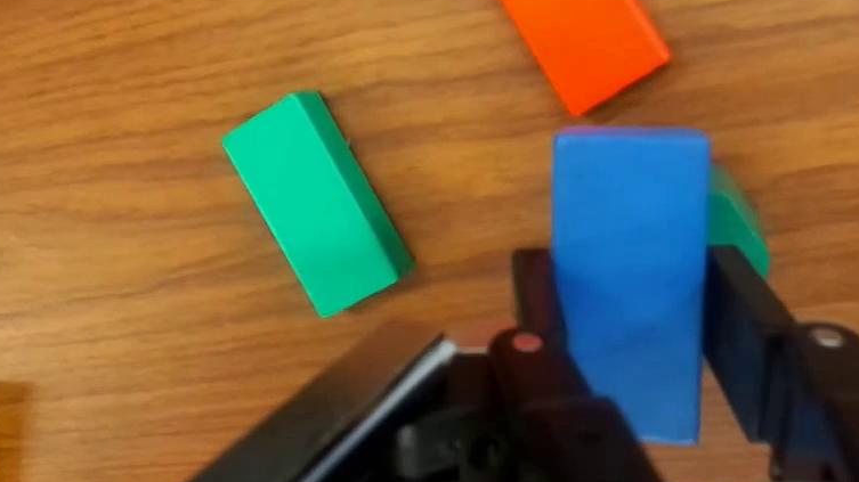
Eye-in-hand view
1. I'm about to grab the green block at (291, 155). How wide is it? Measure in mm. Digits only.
31
